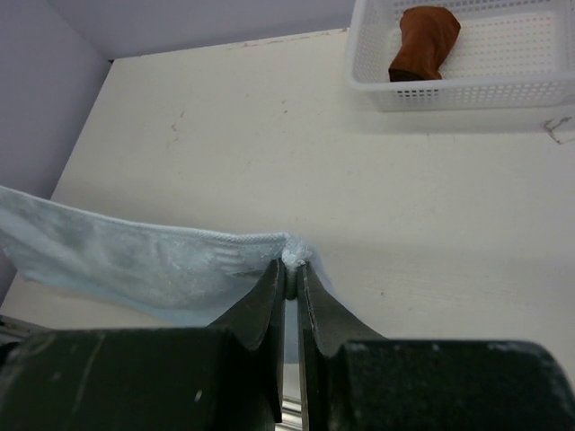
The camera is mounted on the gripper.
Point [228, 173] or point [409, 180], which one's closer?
It looks like point [409, 180] is nearer.
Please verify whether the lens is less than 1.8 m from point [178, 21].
yes
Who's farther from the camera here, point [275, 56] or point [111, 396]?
Point [275, 56] is more distant.
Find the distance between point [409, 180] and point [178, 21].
Best guess: 0.650 m.
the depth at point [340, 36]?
That's 0.718 m.
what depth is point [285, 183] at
It's 0.630 m away.
